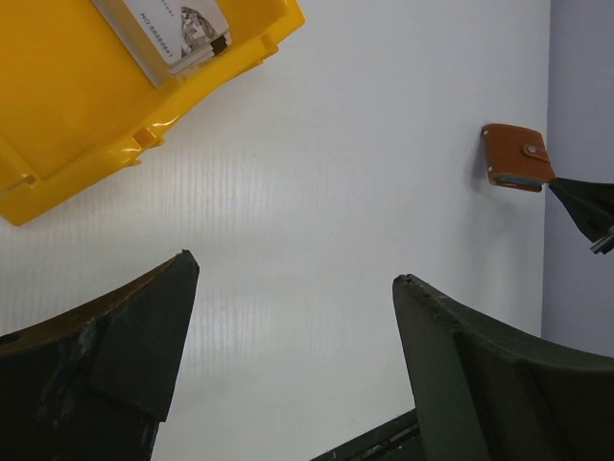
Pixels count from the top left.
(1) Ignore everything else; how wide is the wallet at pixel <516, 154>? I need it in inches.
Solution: It's about 3.4 in across.
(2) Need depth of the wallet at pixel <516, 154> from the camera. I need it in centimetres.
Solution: 49.7 cm.
